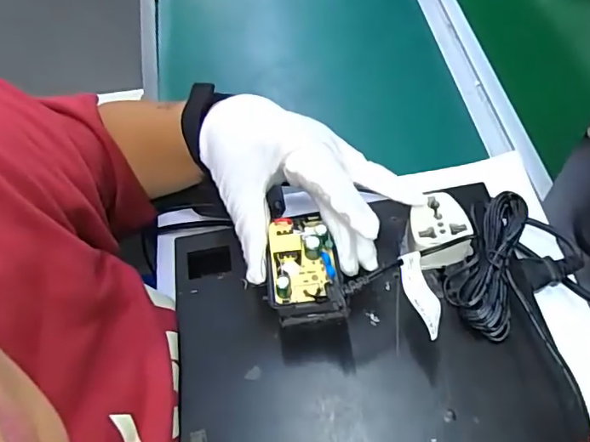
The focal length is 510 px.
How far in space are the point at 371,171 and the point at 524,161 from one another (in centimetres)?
18.4

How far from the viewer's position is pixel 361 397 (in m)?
0.299

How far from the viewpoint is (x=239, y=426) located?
0.298 meters

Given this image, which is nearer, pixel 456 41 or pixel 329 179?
pixel 329 179

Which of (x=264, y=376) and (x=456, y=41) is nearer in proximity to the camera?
(x=264, y=376)

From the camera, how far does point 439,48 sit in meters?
0.522

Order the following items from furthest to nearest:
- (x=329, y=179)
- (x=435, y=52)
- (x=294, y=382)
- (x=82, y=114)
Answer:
(x=435, y=52) > (x=82, y=114) > (x=294, y=382) > (x=329, y=179)

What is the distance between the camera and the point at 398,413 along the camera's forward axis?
292 mm

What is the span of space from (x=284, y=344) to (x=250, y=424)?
5.1 cm

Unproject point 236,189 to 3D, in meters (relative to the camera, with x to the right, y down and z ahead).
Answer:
(-0.035, -0.019, 0.307)

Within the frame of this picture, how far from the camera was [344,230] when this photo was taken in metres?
0.285

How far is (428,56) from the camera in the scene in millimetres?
522

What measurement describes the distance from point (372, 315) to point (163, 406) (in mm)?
137

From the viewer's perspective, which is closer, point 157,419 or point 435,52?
point 157,419

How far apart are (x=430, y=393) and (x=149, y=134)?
0.264 metres

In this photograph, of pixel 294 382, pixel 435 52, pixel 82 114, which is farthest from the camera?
pixel 435 52

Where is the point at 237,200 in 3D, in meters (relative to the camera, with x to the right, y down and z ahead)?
(-0.035, -0.012, 0.305)

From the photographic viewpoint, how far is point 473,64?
531mm

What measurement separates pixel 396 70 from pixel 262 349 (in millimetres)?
345

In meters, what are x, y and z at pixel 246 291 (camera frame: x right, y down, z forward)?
(-0.033, 0.048, 0.344)

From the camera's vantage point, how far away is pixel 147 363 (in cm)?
29.4

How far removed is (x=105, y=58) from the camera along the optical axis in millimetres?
1025

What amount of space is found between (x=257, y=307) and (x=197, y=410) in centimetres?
7.4
